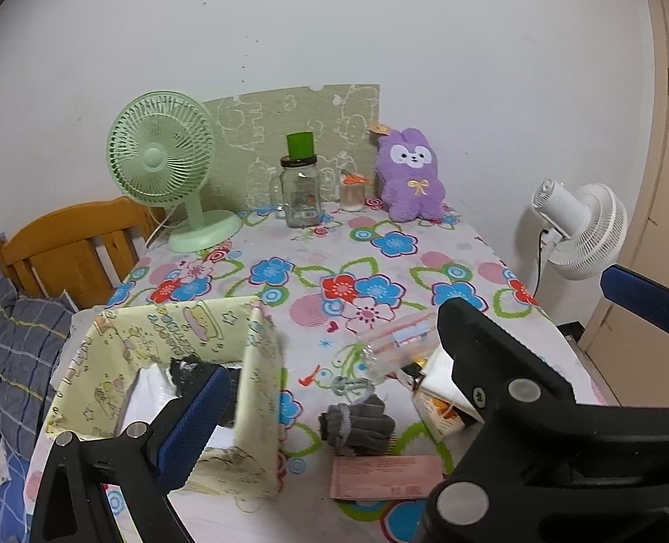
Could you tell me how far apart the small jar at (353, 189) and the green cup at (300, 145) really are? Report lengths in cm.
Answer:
Around 16.0 cm.
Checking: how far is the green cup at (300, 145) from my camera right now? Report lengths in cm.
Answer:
Around 52.3 cm.
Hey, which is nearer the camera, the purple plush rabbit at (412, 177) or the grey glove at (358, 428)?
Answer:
The grey glove.
